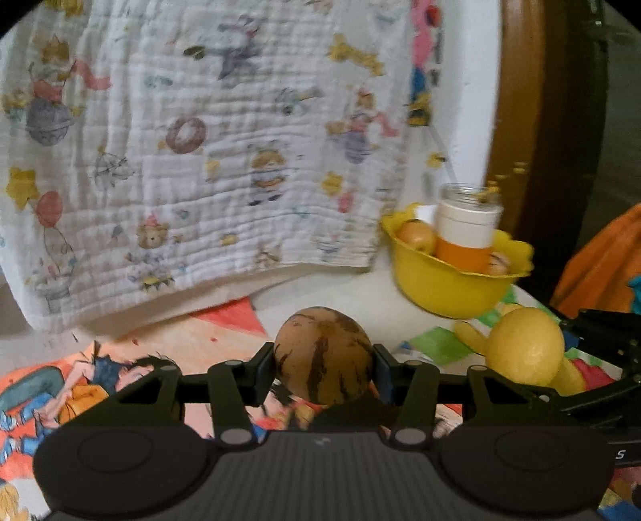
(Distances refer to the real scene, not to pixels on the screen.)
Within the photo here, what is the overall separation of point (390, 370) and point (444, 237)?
289mm

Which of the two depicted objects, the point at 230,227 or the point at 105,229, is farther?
the point at 230,227

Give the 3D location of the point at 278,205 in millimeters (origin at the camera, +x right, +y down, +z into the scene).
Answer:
(-48, -76, 301)

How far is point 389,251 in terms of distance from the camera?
0.468 metres

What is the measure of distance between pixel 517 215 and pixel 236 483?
0.514 metres

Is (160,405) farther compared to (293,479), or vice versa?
(160,405)

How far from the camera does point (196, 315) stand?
330mm

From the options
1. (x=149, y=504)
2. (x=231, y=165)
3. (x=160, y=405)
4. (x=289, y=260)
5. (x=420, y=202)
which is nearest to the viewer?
(x=149, y=504)

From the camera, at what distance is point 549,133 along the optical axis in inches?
13.81

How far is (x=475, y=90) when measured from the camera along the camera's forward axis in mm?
389

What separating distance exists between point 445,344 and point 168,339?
1.091 ft

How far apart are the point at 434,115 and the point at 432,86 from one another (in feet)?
0.163

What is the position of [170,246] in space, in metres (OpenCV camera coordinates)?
(-0.144, -0.030, 0.250)

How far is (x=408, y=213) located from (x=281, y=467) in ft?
1.448

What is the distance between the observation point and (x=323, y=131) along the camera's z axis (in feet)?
0.928

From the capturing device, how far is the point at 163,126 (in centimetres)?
19.8

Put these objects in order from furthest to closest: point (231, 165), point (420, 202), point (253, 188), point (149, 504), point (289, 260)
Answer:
point (420, 202), point (289, 260), point (253, 188), point (231, 165), point (149, 504)

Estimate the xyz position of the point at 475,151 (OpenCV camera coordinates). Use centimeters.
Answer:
(26.2, -22.0, 43.4)

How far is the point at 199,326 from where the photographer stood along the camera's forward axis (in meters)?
0.326

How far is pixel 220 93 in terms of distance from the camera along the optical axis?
0.212 m

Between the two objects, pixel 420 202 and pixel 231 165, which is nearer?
pixel 231 165

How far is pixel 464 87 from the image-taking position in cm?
39.7

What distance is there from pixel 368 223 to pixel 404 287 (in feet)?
0.328
